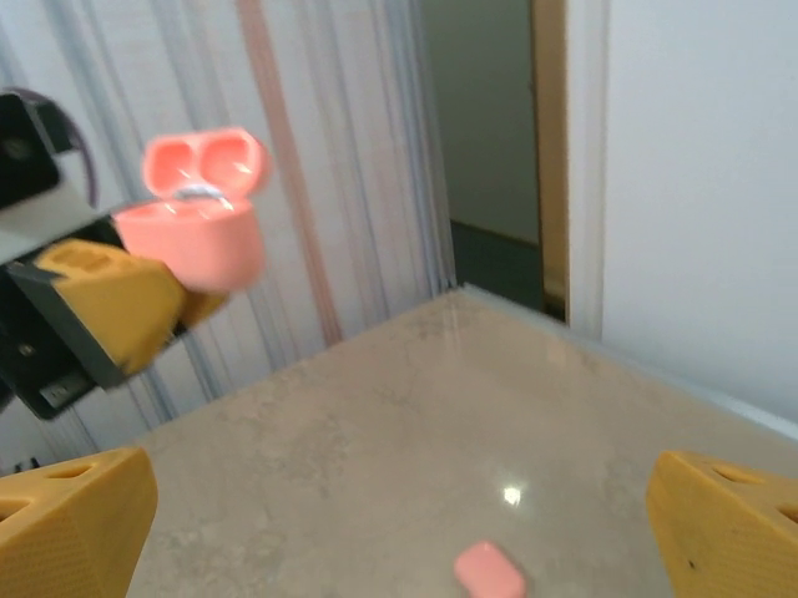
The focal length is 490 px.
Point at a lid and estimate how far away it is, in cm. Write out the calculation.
Pixel: (228, 161)
Opposite edges: (206, 131), (206, 187)
Size in the image = 187 - 131 = 56 px
Real size ≈ 1.9 cm
Distance = focal length * real size / size in the image = 490 * 1.9 / 56 = 16.6 cm
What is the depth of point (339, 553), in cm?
47.4
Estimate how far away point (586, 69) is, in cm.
65.1
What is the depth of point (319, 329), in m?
0.883
